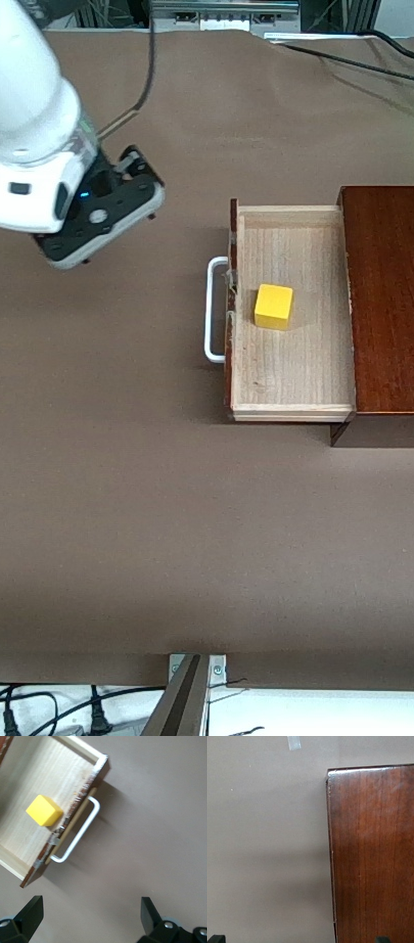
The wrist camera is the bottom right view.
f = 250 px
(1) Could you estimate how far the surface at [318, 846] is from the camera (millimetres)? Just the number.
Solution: 566
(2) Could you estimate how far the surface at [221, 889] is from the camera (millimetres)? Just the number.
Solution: 590
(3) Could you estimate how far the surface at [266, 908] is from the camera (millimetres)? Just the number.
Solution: 595
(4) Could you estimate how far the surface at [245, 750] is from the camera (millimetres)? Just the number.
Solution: 535
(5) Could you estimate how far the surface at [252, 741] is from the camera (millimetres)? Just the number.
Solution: 532
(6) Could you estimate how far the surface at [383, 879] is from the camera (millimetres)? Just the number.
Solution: 360
